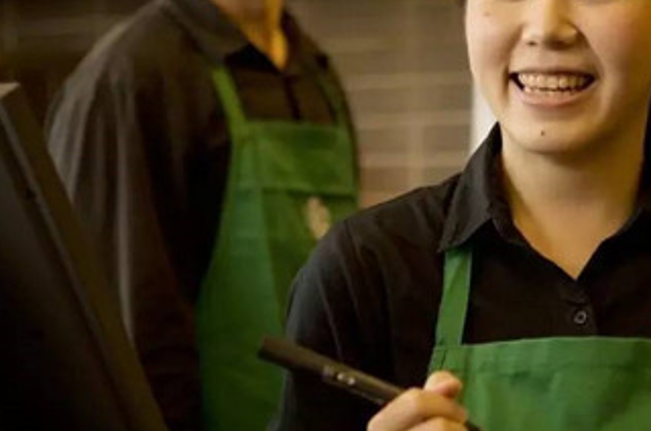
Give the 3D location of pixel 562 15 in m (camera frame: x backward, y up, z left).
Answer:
(-1.18, 0.15, -0.17)

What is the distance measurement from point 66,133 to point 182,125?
130 mm

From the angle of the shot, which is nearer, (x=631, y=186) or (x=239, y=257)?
(x=631, y=186)

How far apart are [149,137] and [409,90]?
1.30 m

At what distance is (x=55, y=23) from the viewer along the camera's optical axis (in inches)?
135

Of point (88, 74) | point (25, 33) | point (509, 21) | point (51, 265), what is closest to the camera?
point (51, 265)

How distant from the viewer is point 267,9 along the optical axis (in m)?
2.03

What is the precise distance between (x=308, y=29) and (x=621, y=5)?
1.97m

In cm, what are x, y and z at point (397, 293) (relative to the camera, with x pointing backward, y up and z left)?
(-119, -6, -5)

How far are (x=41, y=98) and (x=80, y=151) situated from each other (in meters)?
1.59

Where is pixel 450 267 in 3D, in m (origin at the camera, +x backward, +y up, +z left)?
(-1.21, -0.04, -0.09)

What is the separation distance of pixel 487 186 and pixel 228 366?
2.26ft

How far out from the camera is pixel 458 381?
3.48 ft

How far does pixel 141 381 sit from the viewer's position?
3.42 ft

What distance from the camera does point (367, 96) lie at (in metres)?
3.09

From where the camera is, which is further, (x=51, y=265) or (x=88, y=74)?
(x=88, y=74)

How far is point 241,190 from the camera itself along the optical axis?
1881 mm

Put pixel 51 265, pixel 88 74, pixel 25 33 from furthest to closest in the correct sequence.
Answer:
pixel 25 33 → pixel 88 74 → pixel 51 265

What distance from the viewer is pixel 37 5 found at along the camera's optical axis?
11.3ft

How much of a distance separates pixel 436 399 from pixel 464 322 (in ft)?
0.71

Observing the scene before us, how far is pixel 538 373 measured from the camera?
46.4 inches

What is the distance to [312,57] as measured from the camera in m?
2.14

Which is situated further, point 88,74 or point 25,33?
point 25,33
